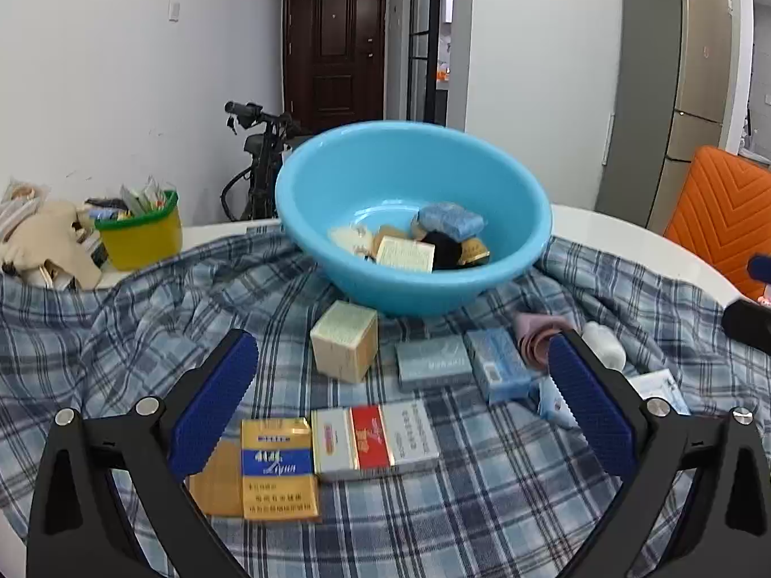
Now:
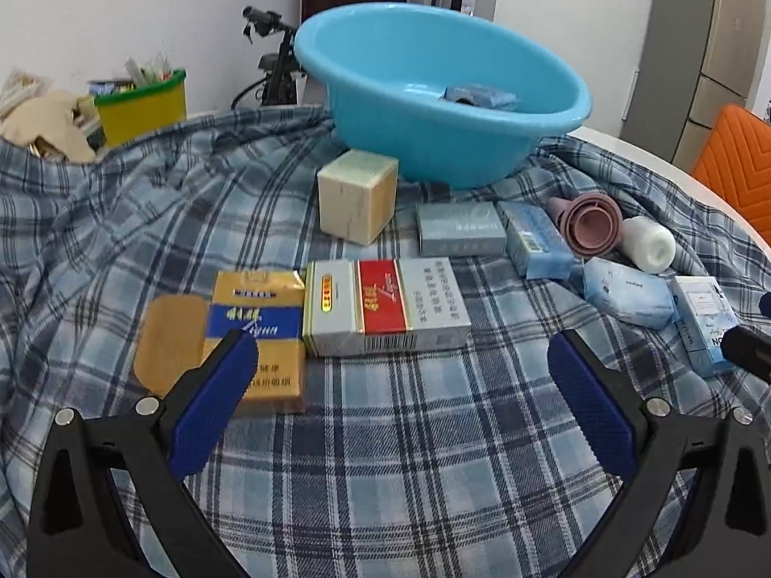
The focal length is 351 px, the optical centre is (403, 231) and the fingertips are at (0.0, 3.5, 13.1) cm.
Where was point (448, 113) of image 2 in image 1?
[413, 285]
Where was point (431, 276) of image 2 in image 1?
[407, 418]
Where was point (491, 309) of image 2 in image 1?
[459, 432]
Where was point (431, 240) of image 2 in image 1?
[408, 380]
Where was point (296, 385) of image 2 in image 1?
[314, 507]
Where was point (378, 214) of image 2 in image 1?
[363, 361]
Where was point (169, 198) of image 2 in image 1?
[186, 348]
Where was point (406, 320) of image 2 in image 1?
[390, 457]
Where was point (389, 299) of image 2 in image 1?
[376, 441]
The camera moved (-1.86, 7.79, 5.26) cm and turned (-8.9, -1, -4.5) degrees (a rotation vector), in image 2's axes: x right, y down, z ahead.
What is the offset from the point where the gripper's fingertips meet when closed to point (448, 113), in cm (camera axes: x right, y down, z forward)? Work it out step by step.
Same point in image 1: (413, 285)
Lens distortion: small
With the camera's turn undone = (413, 285) rotated by (8.9, 1, 4.5) degrees = (417, 231)
Shift in y = 231 - 113 = 118 px
Pixels from centre = 231 - 231 = 0 px
Depth = (focal length × move down - pixels from centre × move ahead) / shift = (351 × 7.79 - 0 × 5.26) / 118 = (2734.29 - 0) / 118 = 2734.29 / 118 = 23.2 cm
Right of the camera ≈ 3.1 cm
Down from the camera ≈ -8.1 cm
From the fingertips = (right, down, depth) - fingertips = (3.1, -8.1, 23.2) - (0.0, 3.5, 13.1) = (3.1, -11.6, 10.1) cm
Between the fingers? no
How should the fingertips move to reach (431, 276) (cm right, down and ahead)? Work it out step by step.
Same point in image 1: (407, 418)
Lens distortion: too large to triangulate
Depth by eye ≈ 21.0 cm
Right of the camera = (x - centre x) × depth / focal length = (431 - 403) × 21.0 / 351 = 1.7 cm
Down from the camera = (y - centre y) × depth / focal length = (276 - 231) × 21.0 / 351 = 2.7 cm
From the fingertips = (right, down, depth) - fingertips = (1.7, 2.7, 21.0) - (0.0, 3.5, 13.1) = (1.7, -0.8, 7.9) cm
Between the fingers? no
